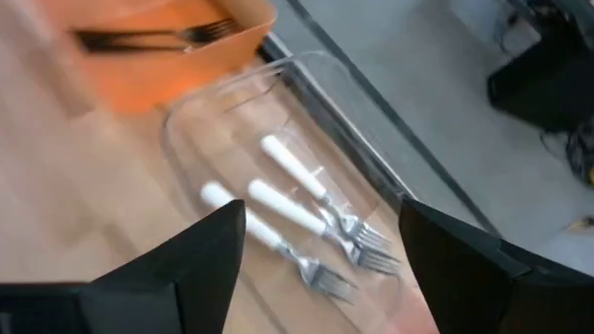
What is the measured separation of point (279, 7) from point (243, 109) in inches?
60.47

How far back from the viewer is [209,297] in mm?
74

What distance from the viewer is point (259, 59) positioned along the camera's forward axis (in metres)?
0.38

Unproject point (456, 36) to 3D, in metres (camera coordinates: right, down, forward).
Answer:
(1.125, -0.920, 2.226)

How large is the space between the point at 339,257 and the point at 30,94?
12.38 inches

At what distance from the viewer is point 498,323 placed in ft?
0.21

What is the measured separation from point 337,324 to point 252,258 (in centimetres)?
9.9

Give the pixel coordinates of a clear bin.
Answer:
(282, 183)

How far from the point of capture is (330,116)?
37.3cm

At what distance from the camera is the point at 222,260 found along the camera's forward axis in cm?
8.1

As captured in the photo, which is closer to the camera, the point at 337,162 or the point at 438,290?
the point at 438,290

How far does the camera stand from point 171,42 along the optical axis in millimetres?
343

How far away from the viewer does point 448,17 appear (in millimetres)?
2289

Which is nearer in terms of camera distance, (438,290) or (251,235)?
(438,290)

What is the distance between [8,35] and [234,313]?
12.42 inches

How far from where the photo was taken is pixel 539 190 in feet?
6.16

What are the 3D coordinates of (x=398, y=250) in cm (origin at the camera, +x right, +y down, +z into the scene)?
(11.0, 9.1, 35.0)

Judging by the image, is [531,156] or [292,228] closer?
[292,228]
